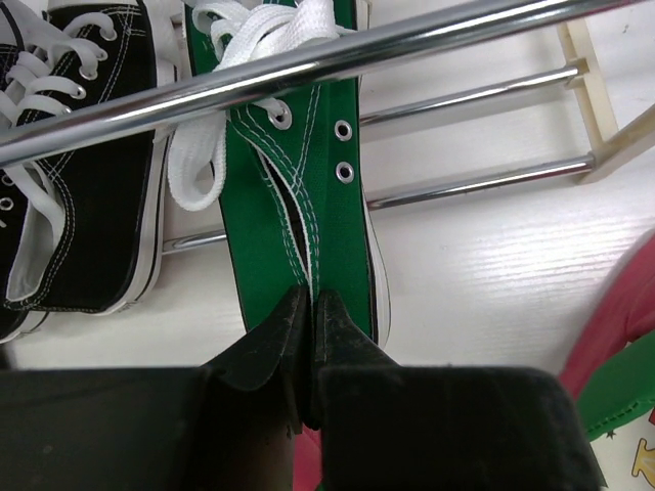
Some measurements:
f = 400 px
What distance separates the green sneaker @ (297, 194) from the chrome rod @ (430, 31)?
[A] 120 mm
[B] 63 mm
[B]
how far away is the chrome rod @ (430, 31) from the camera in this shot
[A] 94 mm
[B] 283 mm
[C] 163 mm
[A]
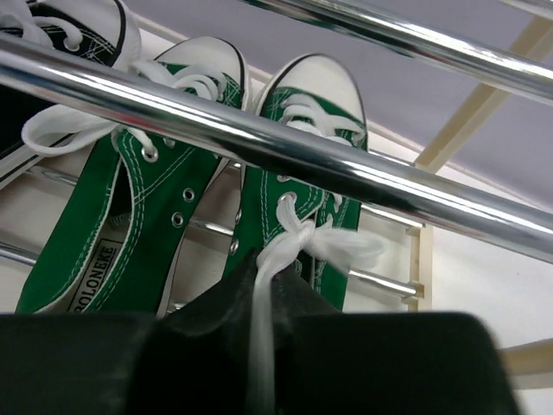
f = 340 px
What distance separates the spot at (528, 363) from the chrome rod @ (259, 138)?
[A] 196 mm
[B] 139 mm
[B]
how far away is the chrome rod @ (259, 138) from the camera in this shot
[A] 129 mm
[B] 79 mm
[B]
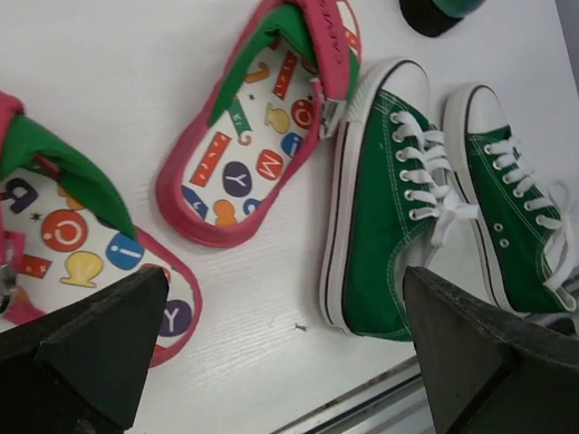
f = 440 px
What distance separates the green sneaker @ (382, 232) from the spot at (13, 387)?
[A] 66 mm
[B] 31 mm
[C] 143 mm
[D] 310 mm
[D]
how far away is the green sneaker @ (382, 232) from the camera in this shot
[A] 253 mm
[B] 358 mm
[B]
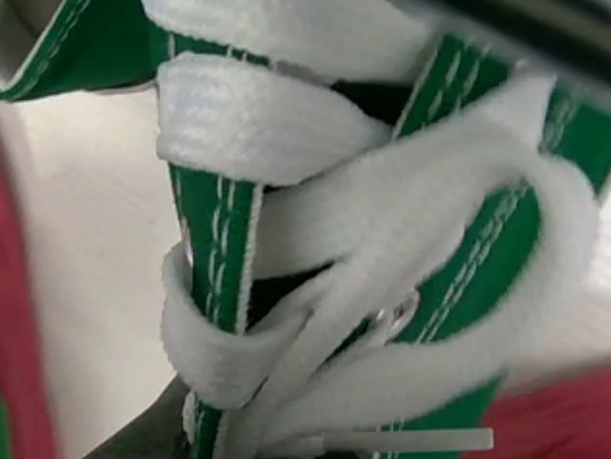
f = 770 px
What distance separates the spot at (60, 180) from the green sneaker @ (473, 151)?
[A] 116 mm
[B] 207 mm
[B]
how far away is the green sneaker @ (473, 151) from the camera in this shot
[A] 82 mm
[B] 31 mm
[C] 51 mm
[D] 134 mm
[A]
